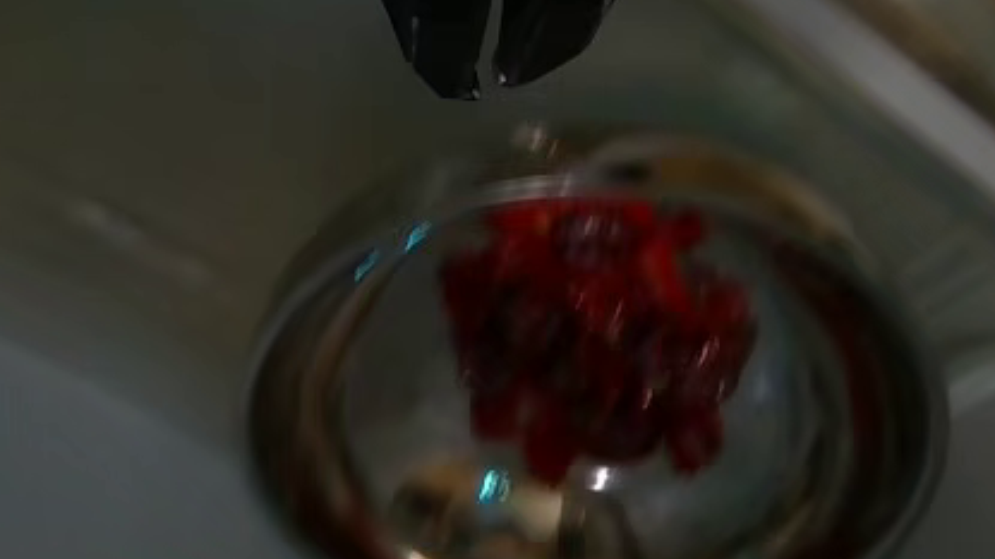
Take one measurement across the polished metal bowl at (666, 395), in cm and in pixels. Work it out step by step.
Physical size ≈ 16.6 cm
Opposite edges: (254, 377), (946, 408)
Size in pixels = sqrt((946 - 254)^2 + (408 - 377)^2) = 693 px
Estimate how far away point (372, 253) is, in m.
0.22
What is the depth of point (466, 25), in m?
0.09
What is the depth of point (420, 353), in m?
0.28
